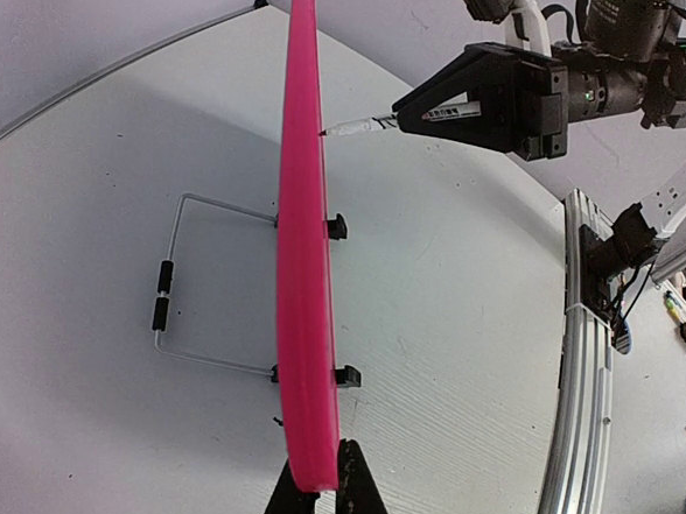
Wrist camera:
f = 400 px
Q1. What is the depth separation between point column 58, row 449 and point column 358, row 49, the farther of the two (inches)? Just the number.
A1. 18.5

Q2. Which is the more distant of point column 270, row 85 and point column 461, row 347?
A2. point column 270, row 85

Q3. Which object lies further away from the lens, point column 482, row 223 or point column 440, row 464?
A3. point column 482, row 223

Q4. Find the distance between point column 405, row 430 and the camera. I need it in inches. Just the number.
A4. 13.2

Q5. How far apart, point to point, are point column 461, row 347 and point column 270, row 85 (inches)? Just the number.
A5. 16.6

